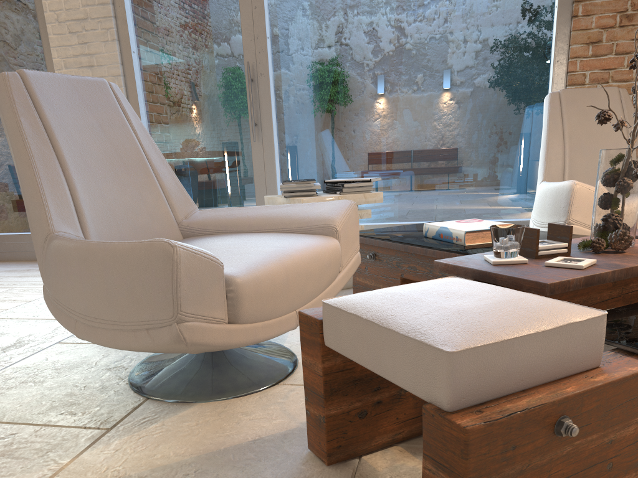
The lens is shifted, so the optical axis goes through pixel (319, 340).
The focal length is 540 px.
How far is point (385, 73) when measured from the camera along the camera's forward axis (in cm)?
361

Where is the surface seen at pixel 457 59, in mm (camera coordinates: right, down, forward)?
(892, -1808, 3495)

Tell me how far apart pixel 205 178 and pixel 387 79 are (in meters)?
1.49

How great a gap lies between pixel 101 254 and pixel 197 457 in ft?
1.77

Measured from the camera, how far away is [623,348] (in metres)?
1.02

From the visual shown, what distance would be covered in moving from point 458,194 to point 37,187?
2841 mm

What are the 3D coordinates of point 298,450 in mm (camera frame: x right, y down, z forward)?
(-51, 271, 1335)

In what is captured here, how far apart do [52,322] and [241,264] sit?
1.59 meters

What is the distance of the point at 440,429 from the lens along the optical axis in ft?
2.68

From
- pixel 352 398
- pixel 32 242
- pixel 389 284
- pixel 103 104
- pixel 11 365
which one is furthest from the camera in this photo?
pixel 32 242

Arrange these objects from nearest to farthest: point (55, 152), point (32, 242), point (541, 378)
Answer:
point (541, 378) < point (55, 152) < point (32, 242)

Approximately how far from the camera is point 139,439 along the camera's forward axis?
1.43 meters

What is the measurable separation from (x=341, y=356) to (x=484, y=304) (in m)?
0.35

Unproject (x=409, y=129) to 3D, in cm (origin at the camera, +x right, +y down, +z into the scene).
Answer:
(61, -143, 369)

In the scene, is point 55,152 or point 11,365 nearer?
point 55,152

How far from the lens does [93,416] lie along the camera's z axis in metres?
1.58

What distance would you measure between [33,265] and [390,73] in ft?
10.1

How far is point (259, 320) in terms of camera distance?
1504 mm

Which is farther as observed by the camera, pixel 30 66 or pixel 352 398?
pixel 30 66

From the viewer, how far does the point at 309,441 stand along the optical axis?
4.28 feet

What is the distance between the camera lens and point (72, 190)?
172 centimetres

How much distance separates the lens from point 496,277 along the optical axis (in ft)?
4.43

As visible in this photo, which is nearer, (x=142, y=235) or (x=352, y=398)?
(x=352, y=398)
